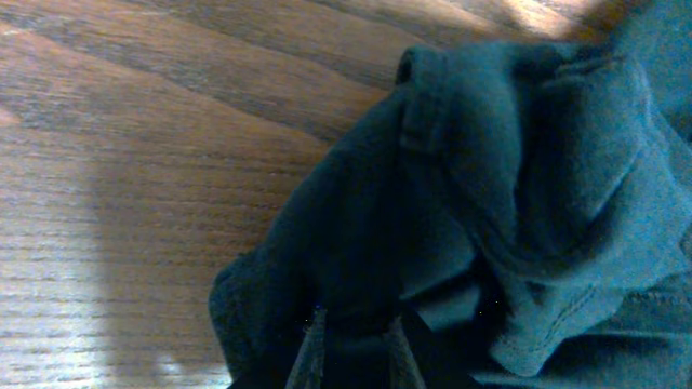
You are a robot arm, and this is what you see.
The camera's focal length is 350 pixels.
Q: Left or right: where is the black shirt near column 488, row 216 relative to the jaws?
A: right
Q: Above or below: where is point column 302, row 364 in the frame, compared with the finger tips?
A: below
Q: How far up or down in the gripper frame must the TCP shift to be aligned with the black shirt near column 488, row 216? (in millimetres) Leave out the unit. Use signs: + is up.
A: 24
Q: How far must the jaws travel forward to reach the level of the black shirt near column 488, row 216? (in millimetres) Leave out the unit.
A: 15
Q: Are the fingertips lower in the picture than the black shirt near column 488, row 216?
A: yes
